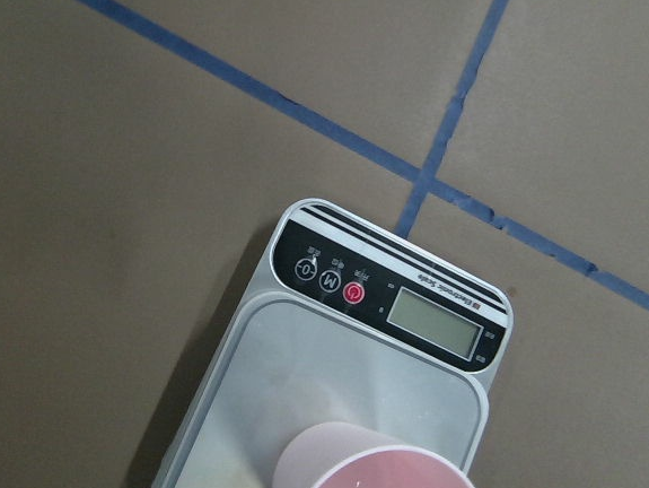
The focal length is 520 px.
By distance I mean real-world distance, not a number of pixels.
What's the straight distance from the spot at pixel (605, 123) over to the spot at pixel (104, 345)?
Answer:
Close to 13.5 in.
depth from camera for the spot at pixel (514, 270)
Answer:
13.0 in from the camera.
Measure the straight-line distance from the spot at pixel (87, 416) to the spot at pixel (90, 79).
Answer:
Roughly 7.0 in.
Looking from the camera, how much further away is the spot at pixel (630, 104) than the spot at pixel (104, 345)?
Answer:
About 3.5 in.
Give me the direct distance from the spot at pixel (630, 104) to the spot at pixel (87, 12).
Answer:
13.7 in
Looking at this photo, is the spot at pixel (605, 123) or the spot at pixel (87, 416) farther from where the picture was taken?
Answer:
The spot at pixel (605, 123) is deeper.
